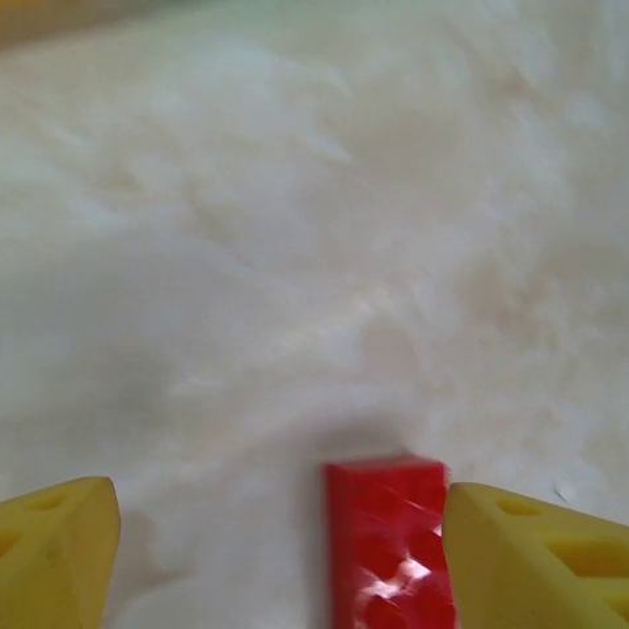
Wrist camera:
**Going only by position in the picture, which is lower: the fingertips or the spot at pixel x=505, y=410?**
the fingertips

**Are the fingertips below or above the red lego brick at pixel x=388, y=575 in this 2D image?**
above

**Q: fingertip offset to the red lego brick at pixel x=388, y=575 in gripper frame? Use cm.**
right: 3.0 centimetres / down: 5.6 centimetres / forward: 2.8 centimetres

